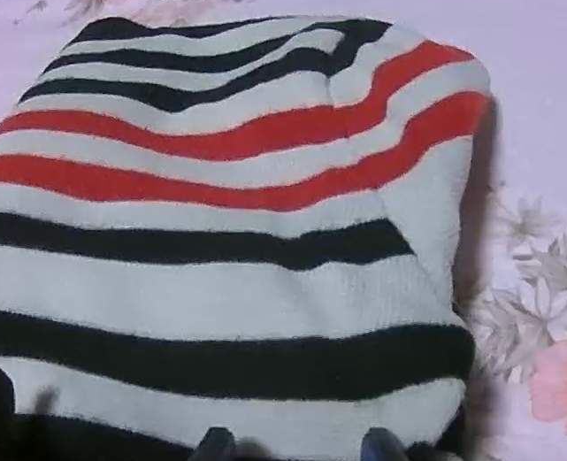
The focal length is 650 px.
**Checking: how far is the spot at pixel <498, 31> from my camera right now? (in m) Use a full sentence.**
Measured from the camera, the spot at pixel <498, 31> is 0.358 metres away.

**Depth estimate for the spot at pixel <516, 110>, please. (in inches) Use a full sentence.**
Along the camera's viewing axis, the spot at pixel <516, 110> is 11.8 inches out.

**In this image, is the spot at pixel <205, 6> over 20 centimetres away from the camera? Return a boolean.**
true

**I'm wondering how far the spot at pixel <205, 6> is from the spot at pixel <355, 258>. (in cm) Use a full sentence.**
The spot at pixel <355, 258> and the spot at pixel <205, 6> sit about 32.8 centimetres from each other.

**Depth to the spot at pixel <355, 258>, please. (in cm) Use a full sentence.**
Seen from the camera, the spot at pixel <355, 258> lies at a depth of 19.5 centimetres.

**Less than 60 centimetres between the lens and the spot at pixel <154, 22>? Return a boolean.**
true

